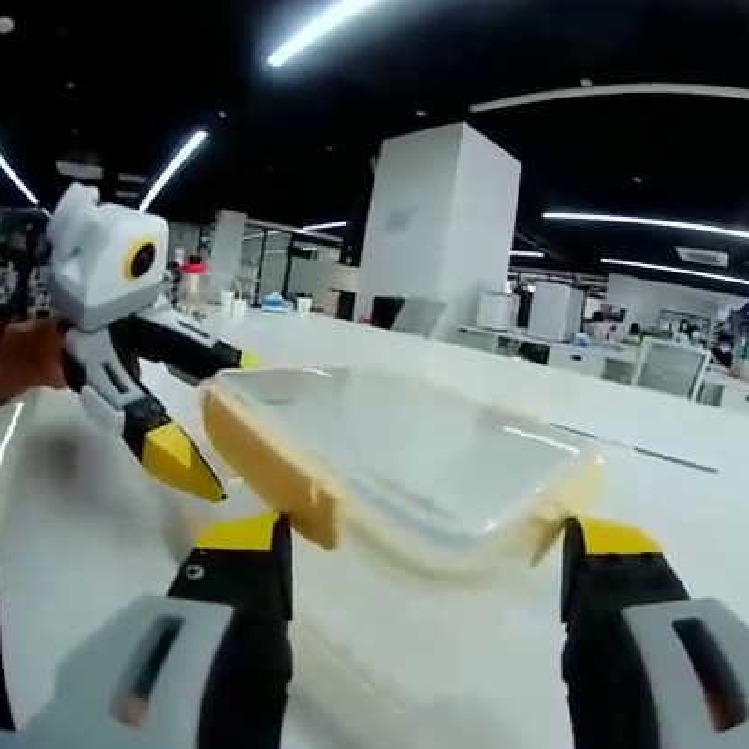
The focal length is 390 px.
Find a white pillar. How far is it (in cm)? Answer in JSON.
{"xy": [441, 230], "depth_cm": 317.5}
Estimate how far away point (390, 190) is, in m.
3.58
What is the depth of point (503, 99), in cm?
268.6
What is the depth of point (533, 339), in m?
2.67
